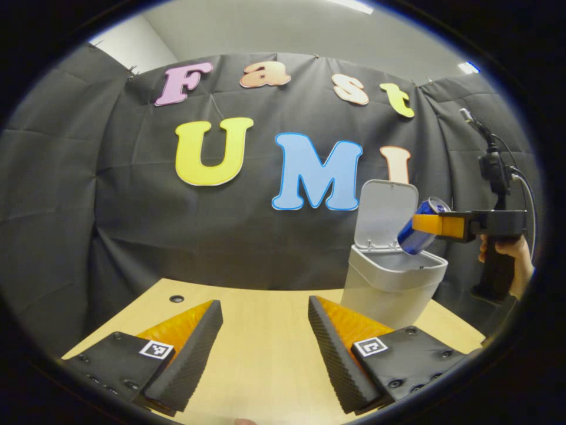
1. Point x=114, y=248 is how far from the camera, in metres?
~0.550 m
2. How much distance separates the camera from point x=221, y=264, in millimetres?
~616 mm
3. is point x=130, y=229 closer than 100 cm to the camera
Yes
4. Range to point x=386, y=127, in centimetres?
~60.4 cm
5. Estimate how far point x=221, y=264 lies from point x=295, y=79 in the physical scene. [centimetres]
~83.6 cm
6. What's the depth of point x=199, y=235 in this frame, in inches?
~23.5 in
